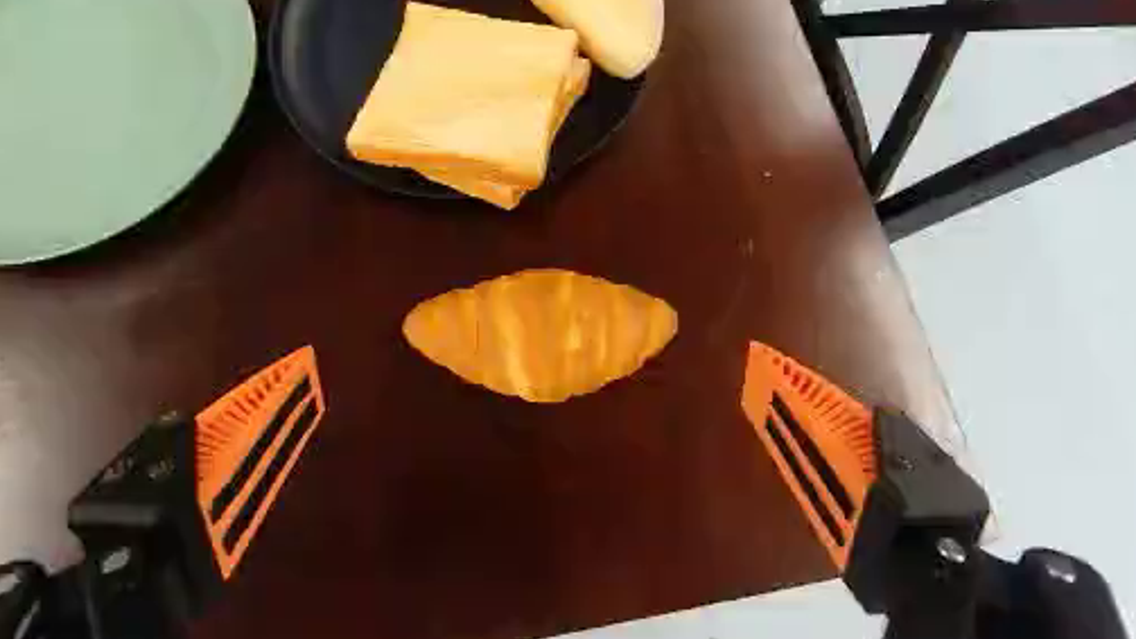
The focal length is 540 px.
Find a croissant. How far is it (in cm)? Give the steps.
Location: (543, 335)
Edges: (405, 336), (674, 336)
Apparent size = 674 - 405 = 269 px
Real size ≈ 14.0 cm
Distance = focal length × real size / apparent size = 540 × 14.0 / 269 = 28.1 cm
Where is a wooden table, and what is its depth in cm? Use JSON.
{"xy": [477, 585], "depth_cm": 26.4}
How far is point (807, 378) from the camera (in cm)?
15.3
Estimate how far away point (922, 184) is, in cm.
49.3
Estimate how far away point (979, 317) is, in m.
1.059
